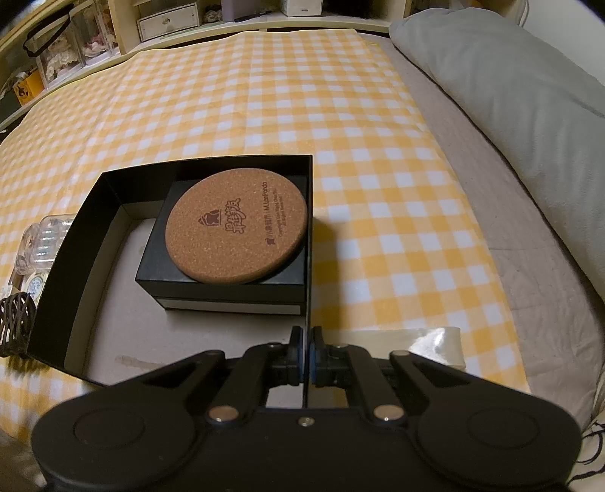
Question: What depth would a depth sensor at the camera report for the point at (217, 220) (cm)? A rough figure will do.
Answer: 18 centimetres

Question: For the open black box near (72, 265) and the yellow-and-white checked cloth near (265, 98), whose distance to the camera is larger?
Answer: the yellow-and-white checked cloth

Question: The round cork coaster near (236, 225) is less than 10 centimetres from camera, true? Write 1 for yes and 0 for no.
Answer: 0

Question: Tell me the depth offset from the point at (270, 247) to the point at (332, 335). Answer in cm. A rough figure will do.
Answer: 3 centimetres

